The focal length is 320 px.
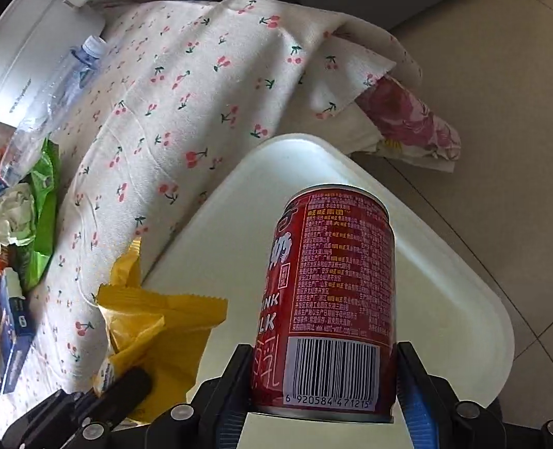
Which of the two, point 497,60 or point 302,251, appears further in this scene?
point 497,60

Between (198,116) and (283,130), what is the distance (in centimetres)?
6.4

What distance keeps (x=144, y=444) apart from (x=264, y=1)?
0.266m

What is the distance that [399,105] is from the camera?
0.889 ft

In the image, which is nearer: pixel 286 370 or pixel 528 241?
pixel 286 370

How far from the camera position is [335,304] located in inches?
3.64

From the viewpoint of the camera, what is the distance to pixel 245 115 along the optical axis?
20.7cm

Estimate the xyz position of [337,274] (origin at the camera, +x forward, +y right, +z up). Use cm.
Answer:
(9.8, 1.9, -1.6)

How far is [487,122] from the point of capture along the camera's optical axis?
15.45 inches

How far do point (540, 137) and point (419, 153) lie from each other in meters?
0.245

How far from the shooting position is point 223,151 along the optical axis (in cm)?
21.3

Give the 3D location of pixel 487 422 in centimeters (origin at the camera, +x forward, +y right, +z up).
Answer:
(5.6, 5.3, -5.0)

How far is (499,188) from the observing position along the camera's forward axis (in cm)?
36.4

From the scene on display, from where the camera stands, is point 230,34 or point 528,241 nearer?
point 230,34

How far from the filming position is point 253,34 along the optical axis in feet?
0.618

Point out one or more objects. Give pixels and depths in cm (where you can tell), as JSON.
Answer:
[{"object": "white pot", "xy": [24, 46]}, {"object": "wrapper", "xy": [158, 325], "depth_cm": 14.7}, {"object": "red milk-drink can", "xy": [331, 304], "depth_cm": 9.3}]

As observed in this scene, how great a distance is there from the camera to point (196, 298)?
0.157 metres

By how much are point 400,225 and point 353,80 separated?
12.7 cm
